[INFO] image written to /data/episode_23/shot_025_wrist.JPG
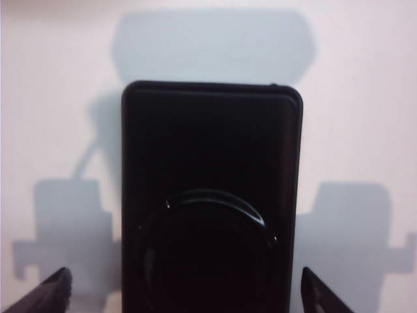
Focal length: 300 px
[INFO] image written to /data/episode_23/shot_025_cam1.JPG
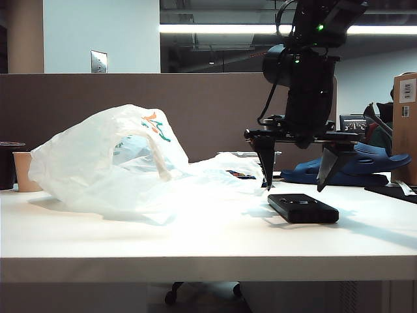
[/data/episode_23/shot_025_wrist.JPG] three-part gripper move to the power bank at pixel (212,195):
right by 1 centimetre, up by 1 centimetre, forward by 3 centimetres
